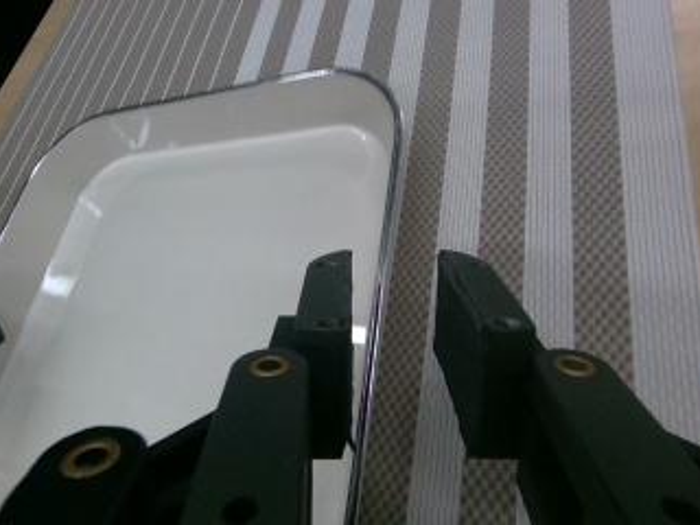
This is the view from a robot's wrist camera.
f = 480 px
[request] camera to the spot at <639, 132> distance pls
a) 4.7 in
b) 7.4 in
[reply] a
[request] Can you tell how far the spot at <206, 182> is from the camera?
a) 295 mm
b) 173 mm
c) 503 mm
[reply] b
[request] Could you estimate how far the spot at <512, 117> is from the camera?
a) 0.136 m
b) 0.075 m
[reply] a
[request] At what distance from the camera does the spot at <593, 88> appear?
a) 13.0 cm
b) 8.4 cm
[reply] a
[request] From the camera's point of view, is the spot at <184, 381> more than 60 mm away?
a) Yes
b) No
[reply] a
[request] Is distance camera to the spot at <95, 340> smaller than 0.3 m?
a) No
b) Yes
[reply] b
